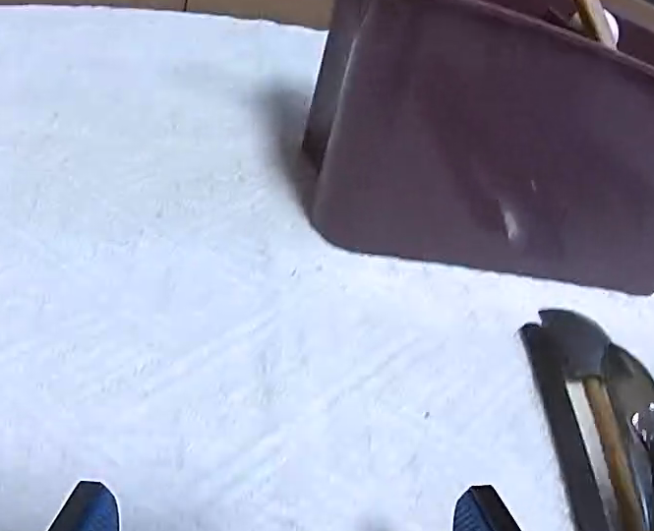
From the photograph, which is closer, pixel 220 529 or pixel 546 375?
pixel 220 529

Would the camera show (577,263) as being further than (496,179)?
Yes

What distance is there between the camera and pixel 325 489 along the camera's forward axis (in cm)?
15.2

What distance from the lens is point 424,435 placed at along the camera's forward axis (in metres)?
0.173

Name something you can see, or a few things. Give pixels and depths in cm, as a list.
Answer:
- black spatula [570, 422]: 18.9 cm
- dark purple utensil holder [527, 155]: 20.0 cm
- metal spoon [650, 427]: 19.4 cm
- wooden chopstick [624, 481]: 17.4 cm
- wooden handle [586, 9]: 19.9 cm

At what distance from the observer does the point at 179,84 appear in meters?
0.289

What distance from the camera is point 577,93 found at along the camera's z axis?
7.16 inches

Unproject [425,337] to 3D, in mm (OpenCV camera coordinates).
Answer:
(33, 24, 202)

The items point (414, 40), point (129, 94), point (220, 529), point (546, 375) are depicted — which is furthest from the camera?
point (129, 94)

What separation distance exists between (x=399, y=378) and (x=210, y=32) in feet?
0.843

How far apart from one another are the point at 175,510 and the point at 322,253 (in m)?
0.111

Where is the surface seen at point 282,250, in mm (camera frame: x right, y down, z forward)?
(-16, -5, 215)

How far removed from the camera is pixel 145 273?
19.1 cm

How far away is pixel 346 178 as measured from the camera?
20.6 cm

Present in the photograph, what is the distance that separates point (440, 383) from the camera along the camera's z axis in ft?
0.621

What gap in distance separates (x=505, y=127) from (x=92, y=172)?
15.3 cm

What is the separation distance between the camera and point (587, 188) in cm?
21.2

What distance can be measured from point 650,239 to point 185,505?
0.213 meters
